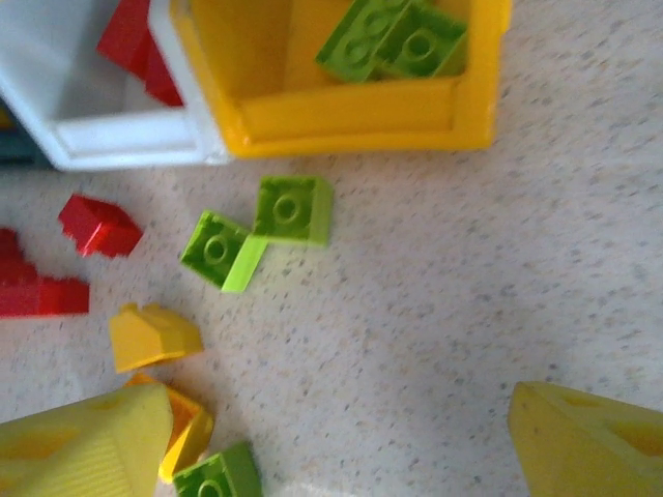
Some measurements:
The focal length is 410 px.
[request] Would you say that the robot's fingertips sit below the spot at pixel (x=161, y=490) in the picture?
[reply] no
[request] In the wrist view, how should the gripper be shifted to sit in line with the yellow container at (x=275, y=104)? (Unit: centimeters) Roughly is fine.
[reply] 3 centimeters left; 5 centimeters up
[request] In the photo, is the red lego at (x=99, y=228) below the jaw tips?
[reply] no
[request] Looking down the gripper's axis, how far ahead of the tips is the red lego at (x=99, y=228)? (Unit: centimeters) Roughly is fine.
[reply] 14 centimeters
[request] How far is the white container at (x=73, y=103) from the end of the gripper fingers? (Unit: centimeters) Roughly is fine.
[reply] 24 centimeters
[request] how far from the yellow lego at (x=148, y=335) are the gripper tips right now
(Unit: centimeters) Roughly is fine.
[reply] 14 centimeters
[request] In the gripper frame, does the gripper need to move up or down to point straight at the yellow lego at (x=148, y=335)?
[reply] down
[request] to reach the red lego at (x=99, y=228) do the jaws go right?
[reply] no
